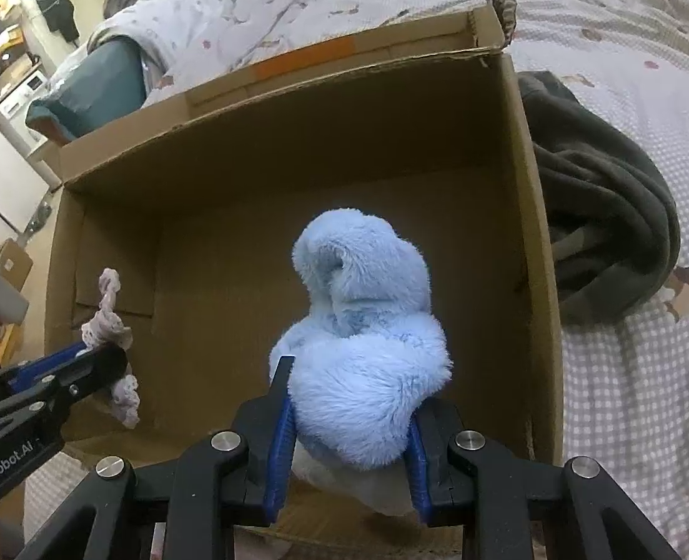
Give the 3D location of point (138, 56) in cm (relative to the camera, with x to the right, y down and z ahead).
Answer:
(-39.5, -42.3, 56.6)

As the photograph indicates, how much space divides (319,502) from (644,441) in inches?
7.10

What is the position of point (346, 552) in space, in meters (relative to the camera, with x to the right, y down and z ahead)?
(0.001, 0.154, 0.178)

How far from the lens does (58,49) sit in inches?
78.94

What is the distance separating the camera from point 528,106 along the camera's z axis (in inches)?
8.35

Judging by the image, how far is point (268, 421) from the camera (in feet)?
0.283

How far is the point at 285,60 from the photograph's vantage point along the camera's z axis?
0.304m

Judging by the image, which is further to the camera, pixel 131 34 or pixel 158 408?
pixel 131 34

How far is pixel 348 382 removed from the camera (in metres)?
0.089

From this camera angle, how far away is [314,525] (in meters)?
0.127

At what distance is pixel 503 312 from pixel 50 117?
613mm

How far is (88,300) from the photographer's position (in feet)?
0.757

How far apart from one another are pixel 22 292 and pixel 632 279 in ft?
7.631

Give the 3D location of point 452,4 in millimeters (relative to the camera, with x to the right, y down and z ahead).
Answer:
(197, -504, 553)

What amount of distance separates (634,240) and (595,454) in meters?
0.123

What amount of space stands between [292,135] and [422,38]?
17.5 cm

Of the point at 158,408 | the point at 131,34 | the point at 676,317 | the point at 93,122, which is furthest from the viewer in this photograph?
the point at 131,34

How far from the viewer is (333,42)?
0.287m

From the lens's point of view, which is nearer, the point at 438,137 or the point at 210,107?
the point at 438,137

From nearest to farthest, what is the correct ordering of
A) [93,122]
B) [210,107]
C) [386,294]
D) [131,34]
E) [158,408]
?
1. [386,294]
2. [158,408]
3. [210,107]
4. [93,122]
5. [131,34]

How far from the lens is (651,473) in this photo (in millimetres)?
143

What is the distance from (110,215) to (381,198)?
0.204m

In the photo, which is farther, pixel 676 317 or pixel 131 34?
pixel 131 34
